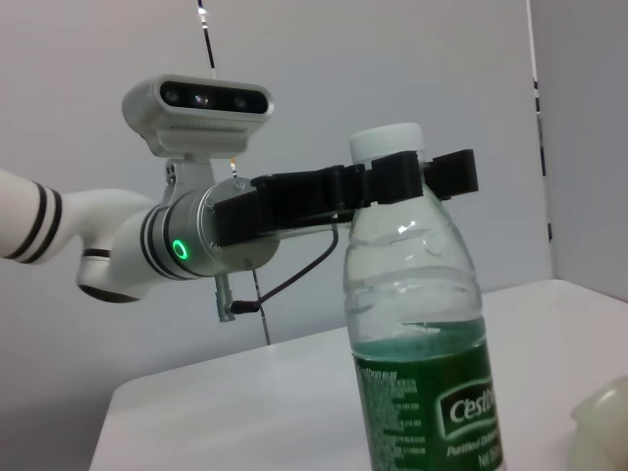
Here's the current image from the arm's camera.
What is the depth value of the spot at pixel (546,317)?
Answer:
0.687 meters.
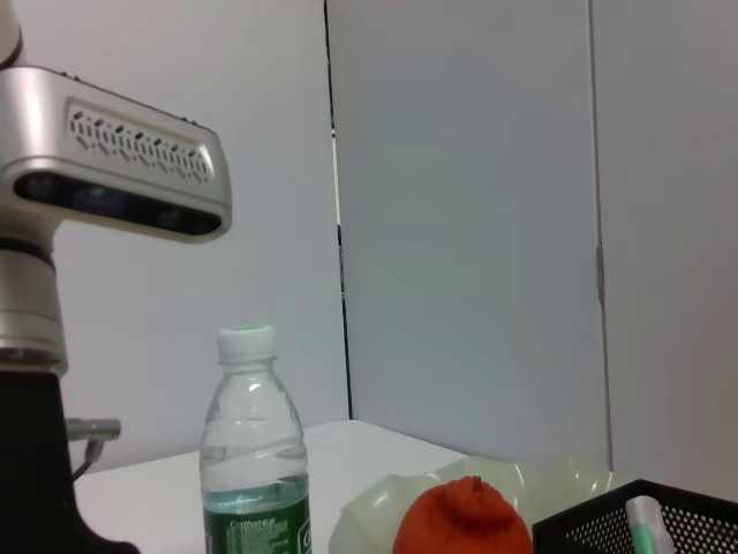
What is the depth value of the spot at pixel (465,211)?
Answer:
0.705 meters.
